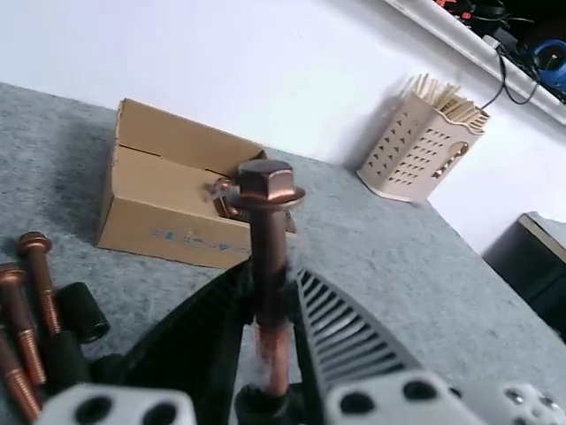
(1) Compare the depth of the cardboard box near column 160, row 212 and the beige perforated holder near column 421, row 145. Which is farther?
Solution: The beige perforated holder
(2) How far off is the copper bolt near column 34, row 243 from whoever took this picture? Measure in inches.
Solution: 9.7in
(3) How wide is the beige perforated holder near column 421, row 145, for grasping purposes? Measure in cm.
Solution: 11.6cm
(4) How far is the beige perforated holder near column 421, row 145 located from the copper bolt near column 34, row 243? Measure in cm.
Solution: 47.1cm
